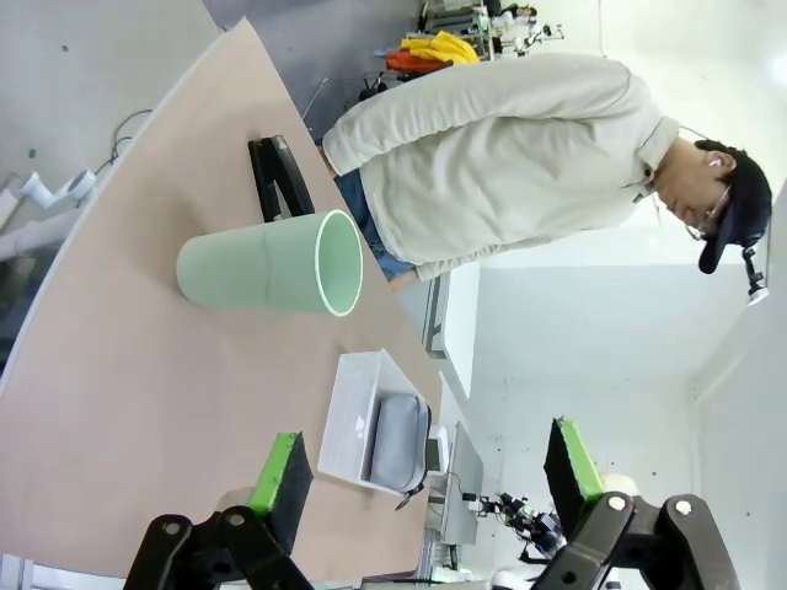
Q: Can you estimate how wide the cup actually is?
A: around 73 millimetres
